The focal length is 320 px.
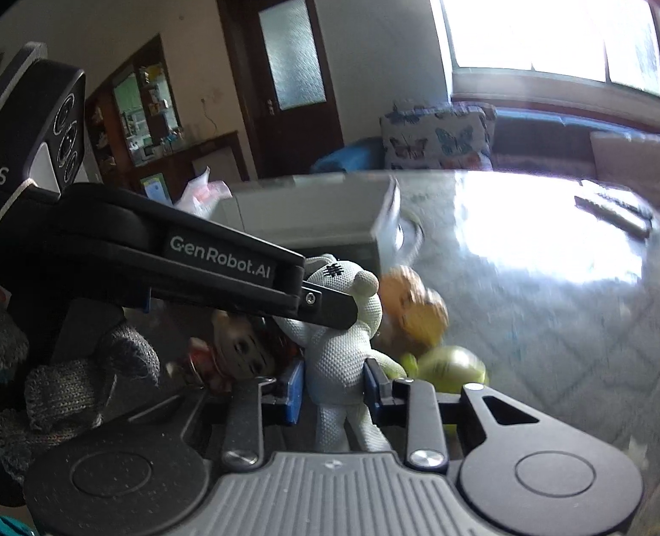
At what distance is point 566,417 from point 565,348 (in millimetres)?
63

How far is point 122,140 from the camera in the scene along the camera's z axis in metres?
3.54

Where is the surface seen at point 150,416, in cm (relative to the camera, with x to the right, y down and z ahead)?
(-4.8, 3.9, 6.8)

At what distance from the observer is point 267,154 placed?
2.60m

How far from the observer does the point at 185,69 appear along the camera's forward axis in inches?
90.43

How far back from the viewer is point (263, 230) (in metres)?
0.46

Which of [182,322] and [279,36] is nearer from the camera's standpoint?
[182,322]

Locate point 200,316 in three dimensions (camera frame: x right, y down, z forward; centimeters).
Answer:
(-13.9, 5.0, 31.8)

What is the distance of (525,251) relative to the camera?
0.31m

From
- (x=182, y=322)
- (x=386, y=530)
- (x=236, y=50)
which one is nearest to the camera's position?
(x=386, y=530)

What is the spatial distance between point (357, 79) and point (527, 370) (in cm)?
212.9

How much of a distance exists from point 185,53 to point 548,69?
3.05 metres

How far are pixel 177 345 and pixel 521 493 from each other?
1.006 feet

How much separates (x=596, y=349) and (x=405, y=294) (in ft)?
0.54

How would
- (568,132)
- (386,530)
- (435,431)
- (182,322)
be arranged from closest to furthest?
(386,530)
(435,431)
(182,322)
(568,132)

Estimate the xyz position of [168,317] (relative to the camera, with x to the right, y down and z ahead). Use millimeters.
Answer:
(-184, 54, 327)

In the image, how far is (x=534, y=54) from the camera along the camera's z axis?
1.65 m

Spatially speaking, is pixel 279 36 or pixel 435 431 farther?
pixel 279 36

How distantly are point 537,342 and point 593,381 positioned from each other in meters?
0.06

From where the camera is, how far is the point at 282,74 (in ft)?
7.61

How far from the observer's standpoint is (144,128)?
11.932 feet

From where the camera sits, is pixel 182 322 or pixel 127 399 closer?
pixel 127 399

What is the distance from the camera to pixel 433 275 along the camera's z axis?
11.91 inches
